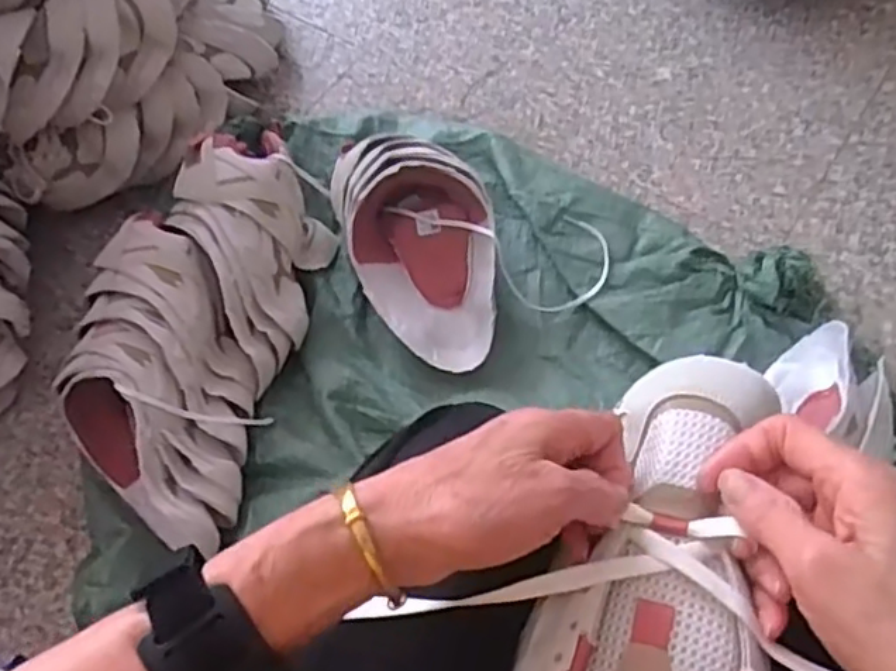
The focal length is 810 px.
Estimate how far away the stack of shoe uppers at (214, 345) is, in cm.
84.5
